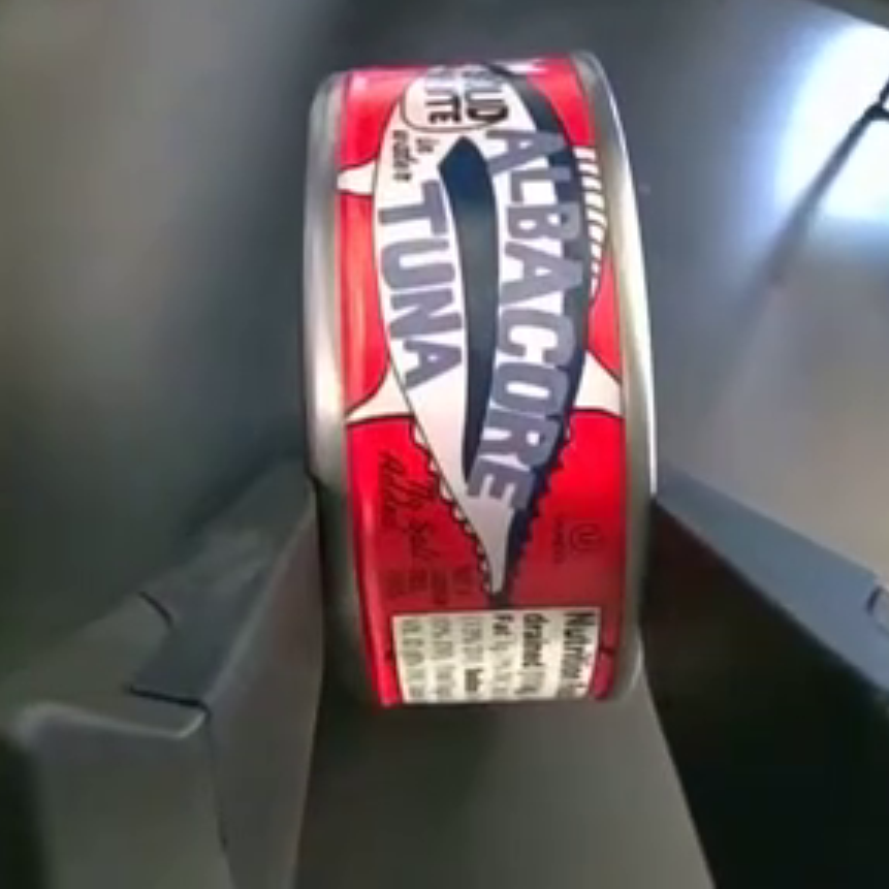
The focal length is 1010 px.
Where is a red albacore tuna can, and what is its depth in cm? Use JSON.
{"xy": [472, 258], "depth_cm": 9.9}
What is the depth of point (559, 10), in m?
0.351
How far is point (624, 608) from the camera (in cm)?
10.0
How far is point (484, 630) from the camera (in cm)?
10.1
